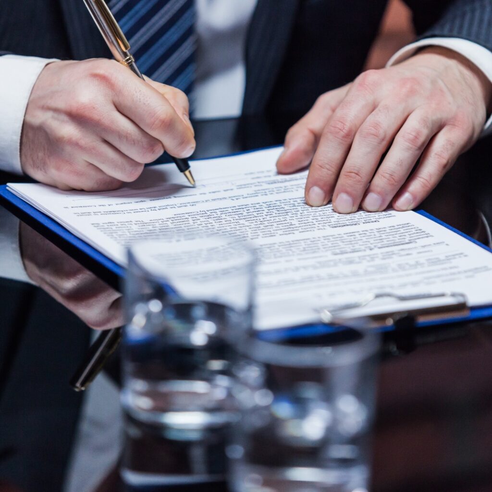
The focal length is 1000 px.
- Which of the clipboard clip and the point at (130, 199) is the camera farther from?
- the point at (130, 199)
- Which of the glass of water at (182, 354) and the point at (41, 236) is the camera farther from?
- the point at (41, 236)
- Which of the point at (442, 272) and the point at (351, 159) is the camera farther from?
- the point at (351, 159)
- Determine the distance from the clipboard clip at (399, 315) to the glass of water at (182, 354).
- 13.6 cm
